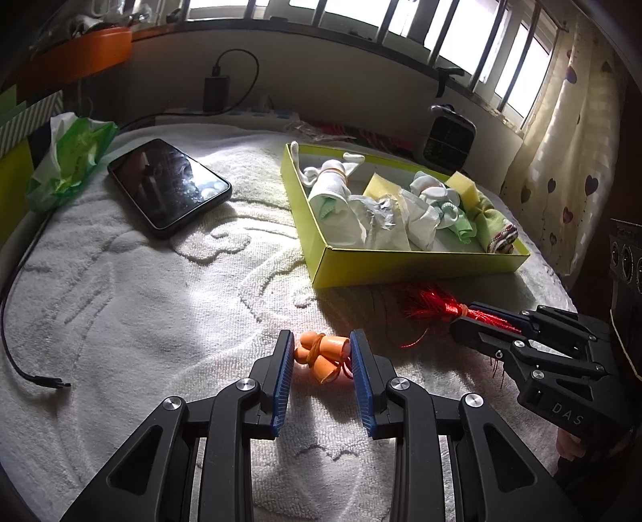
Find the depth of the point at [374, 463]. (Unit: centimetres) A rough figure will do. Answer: 10
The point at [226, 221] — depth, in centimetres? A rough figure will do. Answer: 18
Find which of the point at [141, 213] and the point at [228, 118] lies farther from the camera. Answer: point at [228, 118]
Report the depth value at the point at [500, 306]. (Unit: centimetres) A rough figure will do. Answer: 20
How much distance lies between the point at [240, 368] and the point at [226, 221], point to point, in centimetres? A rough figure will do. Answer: 12
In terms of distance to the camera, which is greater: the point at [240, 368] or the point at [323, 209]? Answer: point at [323, 209]
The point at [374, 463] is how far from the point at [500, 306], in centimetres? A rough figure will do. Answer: 19
